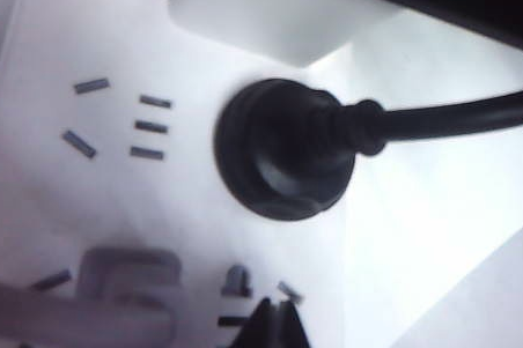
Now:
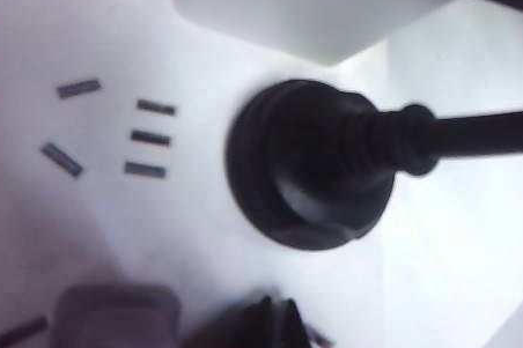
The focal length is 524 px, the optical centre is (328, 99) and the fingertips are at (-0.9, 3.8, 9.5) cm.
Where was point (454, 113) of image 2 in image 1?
[401, 107]
